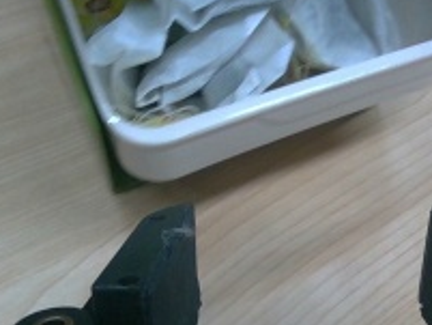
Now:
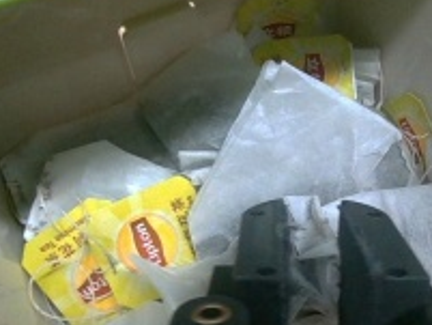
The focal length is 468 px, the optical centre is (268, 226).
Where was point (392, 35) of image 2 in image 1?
out of view
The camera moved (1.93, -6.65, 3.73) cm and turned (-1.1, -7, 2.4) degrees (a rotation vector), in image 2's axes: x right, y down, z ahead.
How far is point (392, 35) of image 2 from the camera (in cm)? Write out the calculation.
Match in image 1: out of view, so can't triangulate
Depth ≈ 14.4 cm
